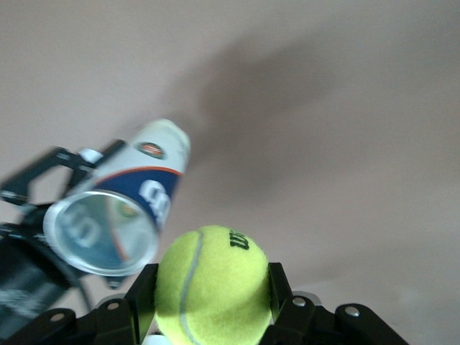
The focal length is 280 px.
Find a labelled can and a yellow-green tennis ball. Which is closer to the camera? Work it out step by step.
Labelled can: at (103, 229), depth: about 21.2 cm
Yellow-green tennis ball: at (213, 290), depth: about 12.5 cm
Compare the depths: 12.5 < 21.2
Answer: yellow-green tennis ball
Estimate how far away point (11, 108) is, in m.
0.486
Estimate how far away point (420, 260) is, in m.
0.499
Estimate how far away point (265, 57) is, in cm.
37.2
